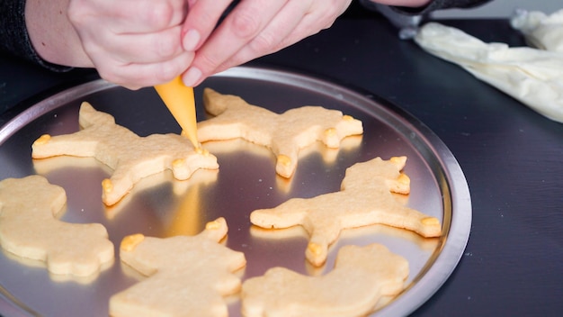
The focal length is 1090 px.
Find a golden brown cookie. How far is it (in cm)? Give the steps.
Location: (351, 207)
Opposite edges: (254, 223), (408, 191)
Apparent size = sqrt((408 - 254)^2 + (223 - 191)^2) = 157 px
Physical size: about 9.3 cm
Depth = focal length * physical size / apparent size = 1090 * 9.3 / 157 = 64.6 cm
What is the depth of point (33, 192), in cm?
64.7
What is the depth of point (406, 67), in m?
0.820
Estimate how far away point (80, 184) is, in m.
0.668
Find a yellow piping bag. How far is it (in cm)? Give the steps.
Location: (181, 106)
Opposite edges: (169, 81), (200, 148)
Apparent size = sqrt((200 - 169)^2 + (148 - 81)^2) = 74 px
Physical size: about 4.5 cm
Depth = focal length * physical size / apparent size = 1090 * 4.5 / 74 = 66.3 cm
